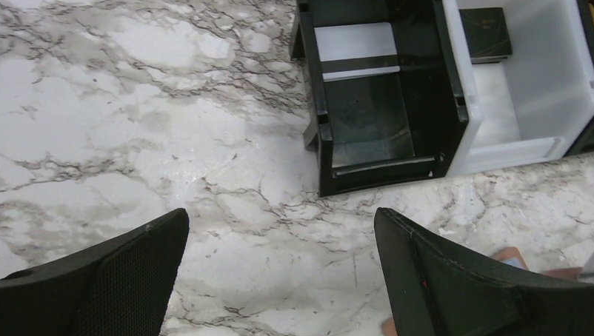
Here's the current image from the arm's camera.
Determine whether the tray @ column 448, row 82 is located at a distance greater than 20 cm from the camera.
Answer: yes
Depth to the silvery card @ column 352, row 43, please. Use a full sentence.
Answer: The camera depth at the silvery card @ column 352, row 43 is 32.3 cm.
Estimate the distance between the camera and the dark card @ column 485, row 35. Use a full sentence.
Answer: The depth of the dark card @ column 485, row 35 is 33.0 cm.
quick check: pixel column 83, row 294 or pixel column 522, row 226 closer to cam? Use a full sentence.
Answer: In the comparison between pixel column 83, row 294 and pixel column 522, row 226, the closer to the camera is pixel column 83, row 294.
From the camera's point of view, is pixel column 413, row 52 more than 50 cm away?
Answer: no
